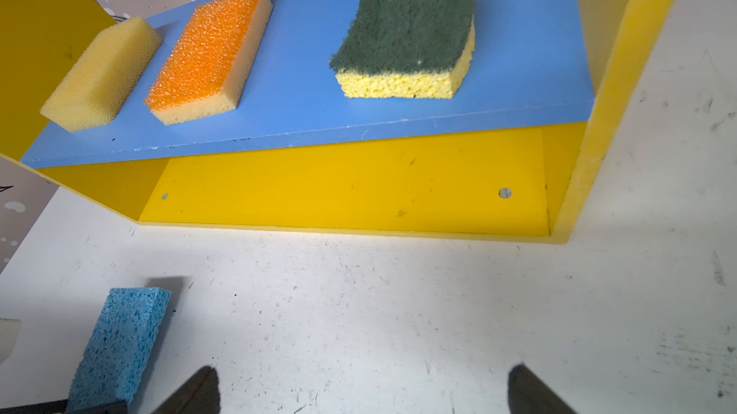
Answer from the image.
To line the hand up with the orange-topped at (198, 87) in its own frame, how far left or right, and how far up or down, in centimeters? It's 11.4cm to the left and 5.8cm up in the gripper's frame.
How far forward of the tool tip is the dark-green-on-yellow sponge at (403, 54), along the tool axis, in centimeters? Roughly 10.5cm.
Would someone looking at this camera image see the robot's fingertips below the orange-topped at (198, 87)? Yes.
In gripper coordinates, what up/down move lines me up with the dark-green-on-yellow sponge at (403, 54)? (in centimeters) Move the gripper 8.0cm up.
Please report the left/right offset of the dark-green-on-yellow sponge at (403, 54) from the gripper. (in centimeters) It's 1.9cm to the right.
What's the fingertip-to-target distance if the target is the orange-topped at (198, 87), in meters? 0.206m from the fingertips.
